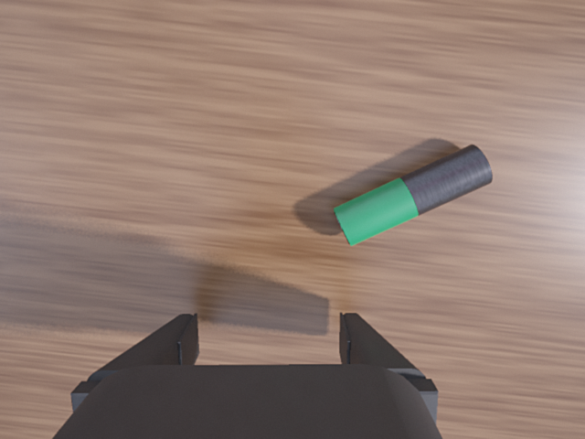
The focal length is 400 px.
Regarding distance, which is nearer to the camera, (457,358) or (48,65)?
(48,65)

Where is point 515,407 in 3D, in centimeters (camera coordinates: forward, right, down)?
(15.9, 8.9, 7.5)

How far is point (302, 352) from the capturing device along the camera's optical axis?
0.156m

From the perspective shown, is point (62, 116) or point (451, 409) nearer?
point (62, 116)

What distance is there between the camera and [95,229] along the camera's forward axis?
146 millimetres

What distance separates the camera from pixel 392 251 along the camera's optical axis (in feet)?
0.477

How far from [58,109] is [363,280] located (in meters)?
0.123

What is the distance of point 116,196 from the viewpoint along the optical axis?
143 mm

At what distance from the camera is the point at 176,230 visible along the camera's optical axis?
146mm

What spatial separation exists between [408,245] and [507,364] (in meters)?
0.063

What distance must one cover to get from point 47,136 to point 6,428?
12.5 cm

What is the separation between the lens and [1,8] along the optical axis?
130 mm

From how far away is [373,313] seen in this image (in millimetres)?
151

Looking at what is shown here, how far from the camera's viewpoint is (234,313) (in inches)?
6.01

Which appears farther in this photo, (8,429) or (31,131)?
(8,429)

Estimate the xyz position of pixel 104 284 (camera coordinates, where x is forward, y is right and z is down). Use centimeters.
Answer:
(15.1, -7.1, 2.5)

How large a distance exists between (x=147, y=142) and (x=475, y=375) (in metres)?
0.152
